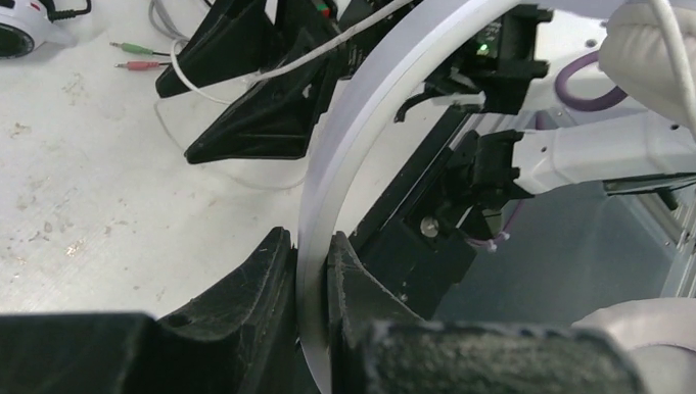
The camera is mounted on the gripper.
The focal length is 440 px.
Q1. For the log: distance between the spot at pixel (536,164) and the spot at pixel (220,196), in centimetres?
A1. about 36.2 centimetres

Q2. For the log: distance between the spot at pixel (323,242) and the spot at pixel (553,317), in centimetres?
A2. about 71.4 centimetres

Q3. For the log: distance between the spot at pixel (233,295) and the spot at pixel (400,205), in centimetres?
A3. about 54.5 centimetres

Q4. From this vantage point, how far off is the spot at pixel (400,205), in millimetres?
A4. about 623 millimetres

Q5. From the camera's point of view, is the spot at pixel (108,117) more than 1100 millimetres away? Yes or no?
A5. no

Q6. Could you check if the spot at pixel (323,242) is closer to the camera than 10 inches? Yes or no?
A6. yes

